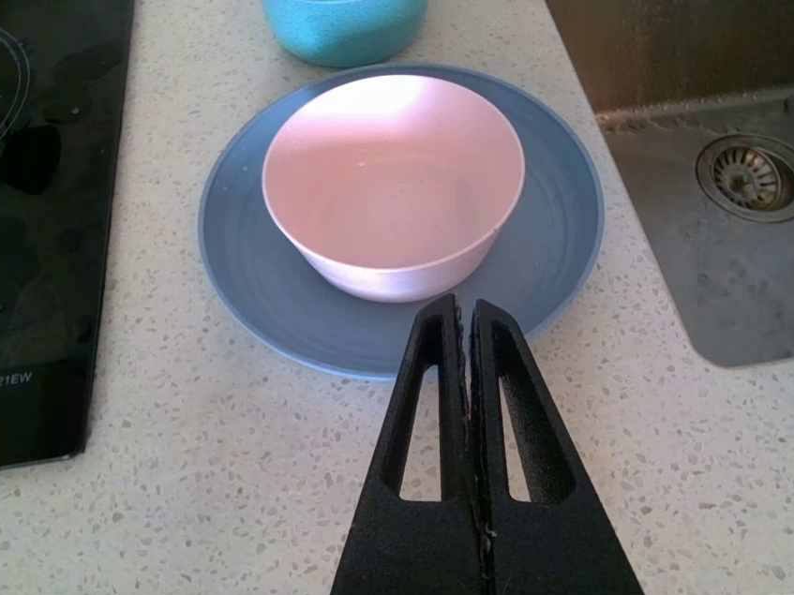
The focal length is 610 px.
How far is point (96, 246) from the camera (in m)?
0.32
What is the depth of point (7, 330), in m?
0.30
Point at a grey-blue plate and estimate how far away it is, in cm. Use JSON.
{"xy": [337, 331], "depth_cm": 26.5}
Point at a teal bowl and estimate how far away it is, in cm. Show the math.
Position in the image: (341, 34)
Opposite edges: (274, 33), (416, 33)
Size in the image = 416 − 274 = 142 px
Real size ≈ 8.4 cm
Depth = focal length × real size / size in the image = 610 × 8.4 / 142 = 36.1 cm
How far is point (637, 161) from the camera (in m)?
0.60
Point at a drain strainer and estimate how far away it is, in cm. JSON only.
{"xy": [754, 170], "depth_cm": 59.5}
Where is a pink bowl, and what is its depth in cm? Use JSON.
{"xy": [395, 167], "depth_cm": 30.5}
